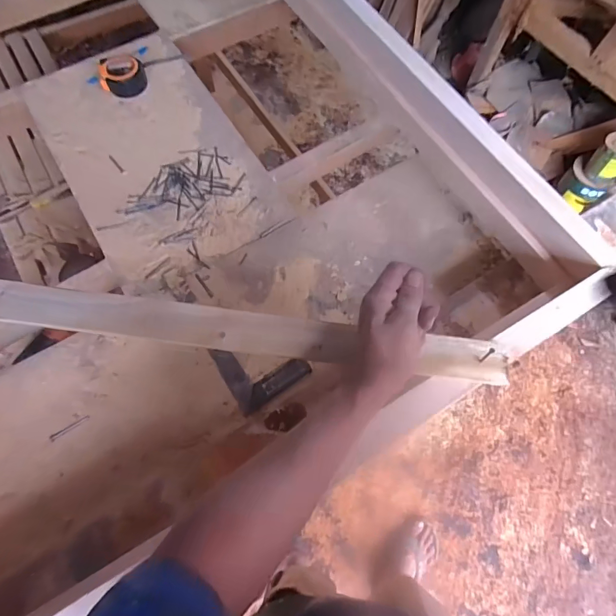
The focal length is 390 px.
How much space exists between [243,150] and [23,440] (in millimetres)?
553

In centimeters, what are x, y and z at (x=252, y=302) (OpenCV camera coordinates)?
(-8.4, -0.9, 58.4)

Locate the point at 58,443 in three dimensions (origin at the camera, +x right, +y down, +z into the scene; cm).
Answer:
(-32.1, 17.5, 50.0)

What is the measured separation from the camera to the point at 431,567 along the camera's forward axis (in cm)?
113.7

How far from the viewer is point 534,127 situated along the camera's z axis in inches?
63.61

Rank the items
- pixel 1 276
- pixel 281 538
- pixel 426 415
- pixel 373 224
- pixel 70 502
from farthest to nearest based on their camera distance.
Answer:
pixel 1 276 → pixel 426 415 → pixel 373 224 → pixel 70 502 → pixel 281 538

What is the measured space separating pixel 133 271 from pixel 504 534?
1.267m

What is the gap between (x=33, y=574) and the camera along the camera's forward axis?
1.385 feet

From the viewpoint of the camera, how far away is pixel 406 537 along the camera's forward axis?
1155mm

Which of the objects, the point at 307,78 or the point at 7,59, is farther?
the point at 307,78

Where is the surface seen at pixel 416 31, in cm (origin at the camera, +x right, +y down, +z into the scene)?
(48.1, -122.9, 172.9)

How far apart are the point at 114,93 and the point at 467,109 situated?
62.4 centimetres

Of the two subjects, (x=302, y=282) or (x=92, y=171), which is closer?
(x=302, y=282)

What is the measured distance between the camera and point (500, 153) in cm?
55.6

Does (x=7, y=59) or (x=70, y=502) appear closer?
(x=70, y=502)

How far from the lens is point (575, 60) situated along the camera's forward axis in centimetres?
128.1

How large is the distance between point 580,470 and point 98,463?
141.3 centimetres

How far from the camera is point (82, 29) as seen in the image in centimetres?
148.8

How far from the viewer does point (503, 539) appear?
1.165 metres

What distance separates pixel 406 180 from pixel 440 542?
3.506 feet

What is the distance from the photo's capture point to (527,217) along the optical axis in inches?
21.53

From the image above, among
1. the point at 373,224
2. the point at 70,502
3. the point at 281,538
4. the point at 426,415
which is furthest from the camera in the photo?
the point at 426,415

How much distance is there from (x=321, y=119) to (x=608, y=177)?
1.167 metres
